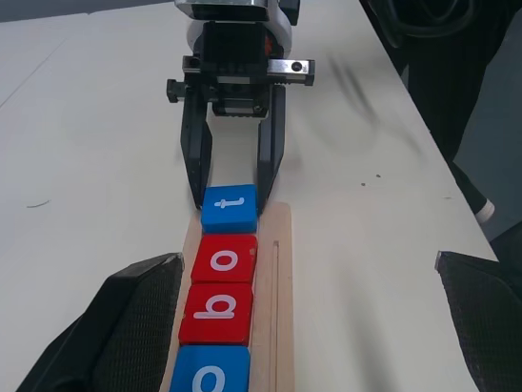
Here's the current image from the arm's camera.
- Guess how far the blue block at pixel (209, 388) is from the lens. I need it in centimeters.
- 15 cm.
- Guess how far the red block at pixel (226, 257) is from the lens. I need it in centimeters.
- 19 cm.
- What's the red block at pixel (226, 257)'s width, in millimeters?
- The red block at pixel (226, 257): about 31 mm.
